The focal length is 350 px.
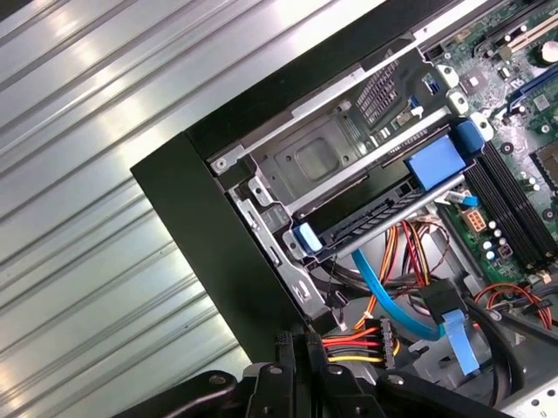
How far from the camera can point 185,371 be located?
35.3 cm

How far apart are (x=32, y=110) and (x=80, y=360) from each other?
10.52 inches

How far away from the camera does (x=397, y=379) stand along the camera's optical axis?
0.105m

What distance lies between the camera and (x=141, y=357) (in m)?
0.355

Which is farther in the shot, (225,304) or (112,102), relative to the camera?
(112,102)

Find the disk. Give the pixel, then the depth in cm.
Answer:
(374, 217), 19.9 cm

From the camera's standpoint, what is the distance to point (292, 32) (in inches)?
13.80

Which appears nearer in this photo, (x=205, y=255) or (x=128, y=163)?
(x=205, y=255)

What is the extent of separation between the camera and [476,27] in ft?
1.068

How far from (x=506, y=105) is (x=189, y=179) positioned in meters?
0.313

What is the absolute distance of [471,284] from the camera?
1.084 ft

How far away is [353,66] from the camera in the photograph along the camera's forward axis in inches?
6.98

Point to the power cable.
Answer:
(370, 335)

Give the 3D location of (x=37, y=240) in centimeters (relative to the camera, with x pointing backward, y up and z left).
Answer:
(-35.8, -2.9, 25.3)

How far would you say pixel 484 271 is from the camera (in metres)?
0.329

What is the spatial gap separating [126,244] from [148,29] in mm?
224

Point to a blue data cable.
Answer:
[378, 293]

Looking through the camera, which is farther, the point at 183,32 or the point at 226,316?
the point at 183,32

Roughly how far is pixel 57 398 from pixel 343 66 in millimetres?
418

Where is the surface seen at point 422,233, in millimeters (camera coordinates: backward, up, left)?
(-316, -19, -132)
